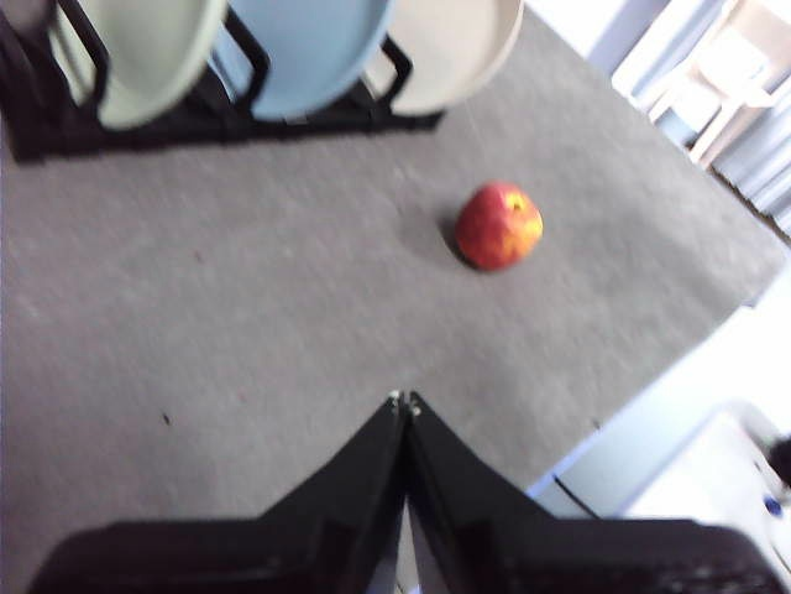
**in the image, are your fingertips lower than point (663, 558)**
Nope.

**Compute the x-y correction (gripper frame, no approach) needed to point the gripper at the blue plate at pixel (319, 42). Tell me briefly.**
Move the gripper 6.8 centimetres left and 10.5 centimetres up.

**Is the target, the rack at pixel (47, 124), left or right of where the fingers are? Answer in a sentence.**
Relative to my fingers, the rack at pixel (47, 124) is on my left.

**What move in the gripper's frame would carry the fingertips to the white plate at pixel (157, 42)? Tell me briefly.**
You'd move 17.1 centimetres left, 10.0 centimetres up and 31.4 centimetres forward.

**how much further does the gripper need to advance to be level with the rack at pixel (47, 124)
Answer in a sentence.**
Moving straight along its axis, the tool tip reaches the level of the rack at pixel (47, 124) after 27.6 centimetres.

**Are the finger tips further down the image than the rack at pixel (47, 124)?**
Yep.

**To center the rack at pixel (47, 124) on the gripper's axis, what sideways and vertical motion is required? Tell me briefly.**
Go 23.8 centimetres left and 4.9 centimetres up.

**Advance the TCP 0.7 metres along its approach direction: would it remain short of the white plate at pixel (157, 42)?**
Nope.

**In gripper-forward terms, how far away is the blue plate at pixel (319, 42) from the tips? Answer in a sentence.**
The along-axis distance from the fingertips to the blue plate at pixel (319, 42) works out to 37.7 centimetres.

